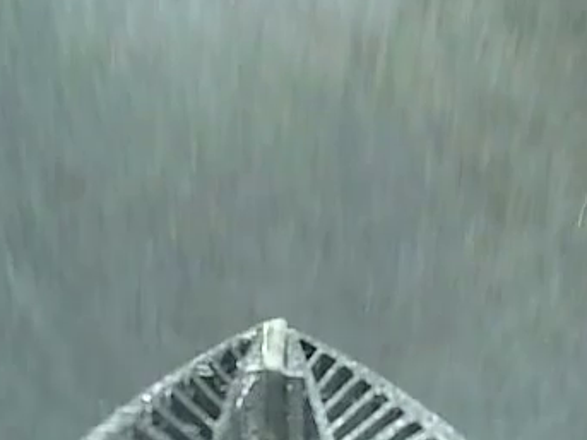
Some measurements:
Q1. Tell me which of the spot at column 468, row 62 and the spot at column 269, row 434 sits nearer to the lens.
(a) the spot at column 468, row 62 (b) the spot at column 269, row 434
A1. (b)

Q2. Tell me which of the spot at column 35, row 392 and the spot at column 373, row 40 sits nearer to the lens.
(a) the spot at column 35, row 392 (b) the spot at column 373, row 40
A2. (a)

Q3. The spot at column 440, row 43 — depth?
(a) 34 cm (b) 16 cm
A3. (b)

